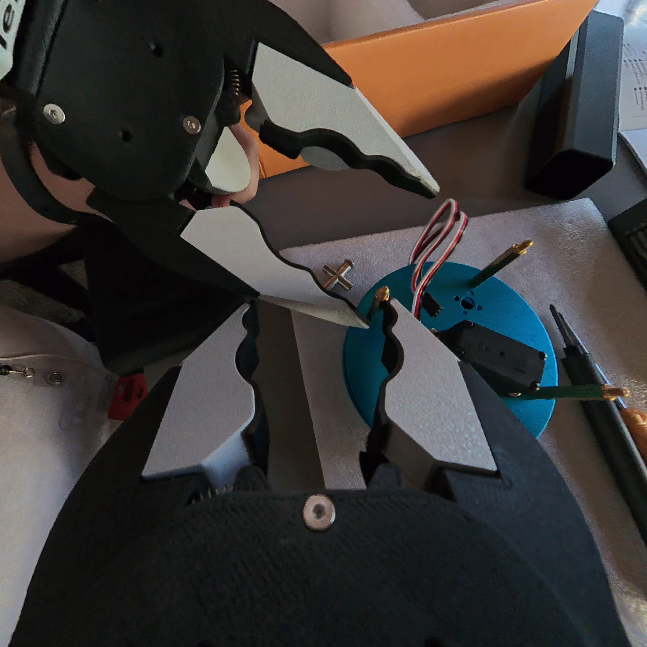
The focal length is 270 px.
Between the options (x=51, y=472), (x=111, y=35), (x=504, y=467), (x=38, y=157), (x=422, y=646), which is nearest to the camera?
(x=422, y=646)

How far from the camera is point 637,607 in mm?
159

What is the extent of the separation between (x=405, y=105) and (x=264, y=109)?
0.175 m

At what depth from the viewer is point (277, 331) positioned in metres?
0.203

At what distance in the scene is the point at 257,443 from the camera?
2.92 inches

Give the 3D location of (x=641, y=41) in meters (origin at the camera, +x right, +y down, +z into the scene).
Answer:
(0.335, -0.297, 0.286)

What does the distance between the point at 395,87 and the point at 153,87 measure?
0.610 feet

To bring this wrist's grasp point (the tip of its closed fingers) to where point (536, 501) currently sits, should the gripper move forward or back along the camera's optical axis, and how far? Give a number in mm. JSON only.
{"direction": "back", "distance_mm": 98}

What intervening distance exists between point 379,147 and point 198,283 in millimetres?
142

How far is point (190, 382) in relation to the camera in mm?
84

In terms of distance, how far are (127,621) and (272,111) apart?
14.7cm

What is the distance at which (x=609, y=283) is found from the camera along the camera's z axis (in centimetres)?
22.0

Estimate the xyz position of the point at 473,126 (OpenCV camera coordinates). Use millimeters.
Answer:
(147, -194, 267)

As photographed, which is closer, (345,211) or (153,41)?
(153,41)

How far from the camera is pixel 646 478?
0.166m

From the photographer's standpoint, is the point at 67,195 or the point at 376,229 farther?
the point at 376,229

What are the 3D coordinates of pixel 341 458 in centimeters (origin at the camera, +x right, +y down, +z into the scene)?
(1.2, 8.9, 17.8)

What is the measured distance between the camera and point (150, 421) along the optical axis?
0.071m

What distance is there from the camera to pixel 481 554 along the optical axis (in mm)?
45

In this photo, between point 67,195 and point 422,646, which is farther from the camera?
point 67,195

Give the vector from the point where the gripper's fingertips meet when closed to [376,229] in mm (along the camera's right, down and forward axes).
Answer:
(47, -66, 77)

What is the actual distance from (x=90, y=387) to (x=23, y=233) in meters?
0.132

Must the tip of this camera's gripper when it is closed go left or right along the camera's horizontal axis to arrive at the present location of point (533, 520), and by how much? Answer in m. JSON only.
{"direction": "right", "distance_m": 0.042}

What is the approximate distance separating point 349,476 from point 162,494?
143 millimetres

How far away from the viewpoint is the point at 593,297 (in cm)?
21.6

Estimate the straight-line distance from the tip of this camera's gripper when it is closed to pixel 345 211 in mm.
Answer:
118

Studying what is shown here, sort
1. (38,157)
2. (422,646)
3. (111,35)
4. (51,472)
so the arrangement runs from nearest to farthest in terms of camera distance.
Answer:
(422,646)
(111,35)
(38,157)
(51,472)
